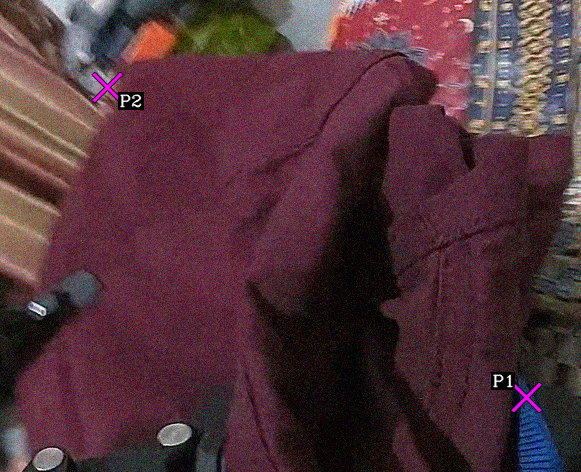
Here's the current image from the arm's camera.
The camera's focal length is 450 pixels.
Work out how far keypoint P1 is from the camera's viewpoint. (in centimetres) 8.1
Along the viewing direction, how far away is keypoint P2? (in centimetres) 153.9
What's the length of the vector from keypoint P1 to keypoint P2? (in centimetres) 174.5
